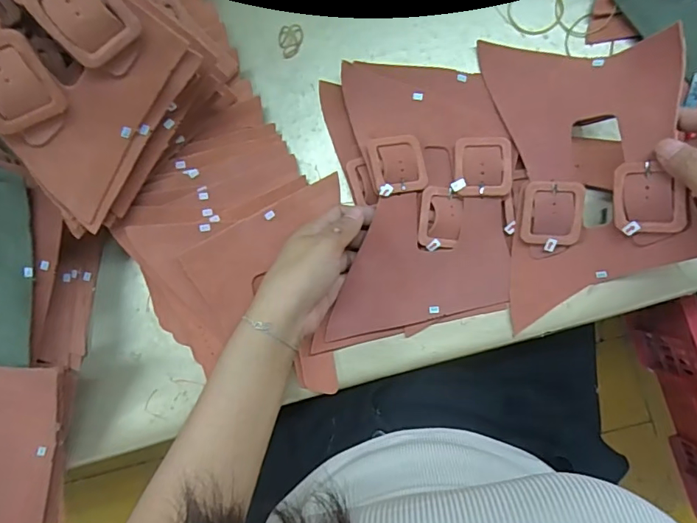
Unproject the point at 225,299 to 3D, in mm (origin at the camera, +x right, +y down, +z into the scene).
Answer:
(-106, 32, 411)

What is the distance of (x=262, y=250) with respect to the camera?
416 millimetres

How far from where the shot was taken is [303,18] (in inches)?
17.61

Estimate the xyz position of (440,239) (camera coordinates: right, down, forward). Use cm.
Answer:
(7.9, -1.9, 41.4)

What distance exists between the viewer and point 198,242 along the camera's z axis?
404 millimetres

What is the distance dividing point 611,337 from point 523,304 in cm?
83.0

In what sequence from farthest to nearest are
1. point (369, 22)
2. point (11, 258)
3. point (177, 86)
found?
point (369, 22), point (11, 258), point (177, 86)

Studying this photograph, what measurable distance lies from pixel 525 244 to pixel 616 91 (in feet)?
0.44

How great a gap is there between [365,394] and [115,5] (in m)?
0.34

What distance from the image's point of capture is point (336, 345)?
16.83 inches

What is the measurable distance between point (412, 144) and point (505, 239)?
0.378 ft

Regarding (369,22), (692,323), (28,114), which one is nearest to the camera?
(28,114)

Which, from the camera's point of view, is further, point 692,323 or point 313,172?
point 692,323

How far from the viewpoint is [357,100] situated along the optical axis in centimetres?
43.2

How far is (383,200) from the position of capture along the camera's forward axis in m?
0.41

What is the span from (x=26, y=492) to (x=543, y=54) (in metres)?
0.59

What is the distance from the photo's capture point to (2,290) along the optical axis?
1.268 ft

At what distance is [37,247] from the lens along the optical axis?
399 mm

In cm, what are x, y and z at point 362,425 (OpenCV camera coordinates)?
(1.2, 13.8, 40.5)

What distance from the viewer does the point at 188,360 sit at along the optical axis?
0.45m

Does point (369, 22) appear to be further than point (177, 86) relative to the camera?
Yes

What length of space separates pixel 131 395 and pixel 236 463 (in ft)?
0.59
